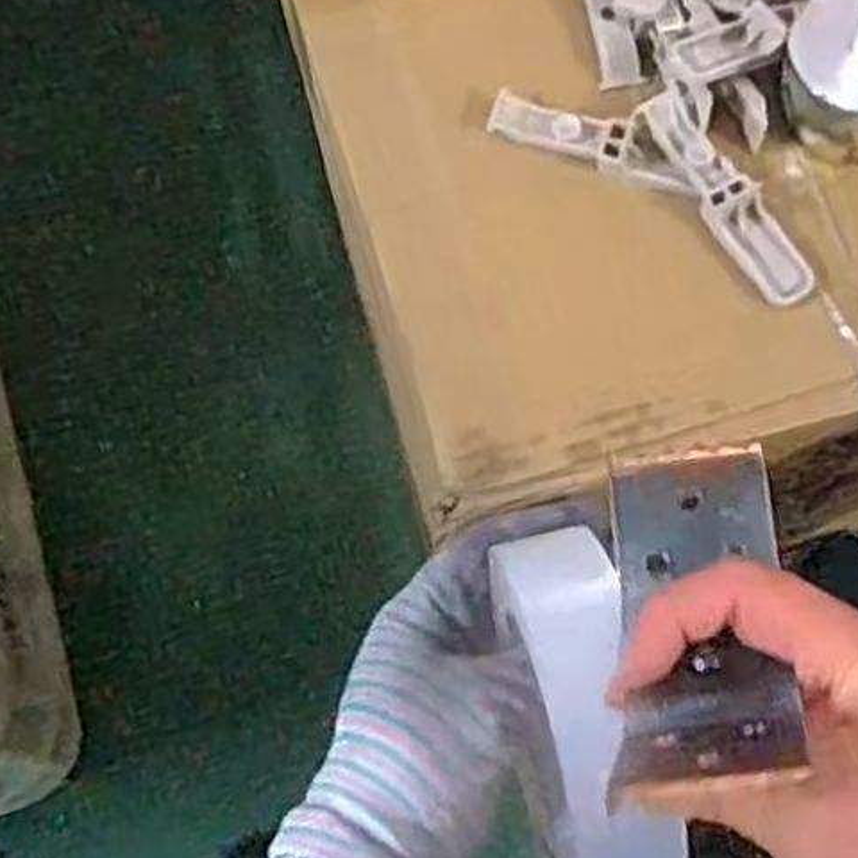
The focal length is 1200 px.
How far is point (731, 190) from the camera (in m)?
0.470
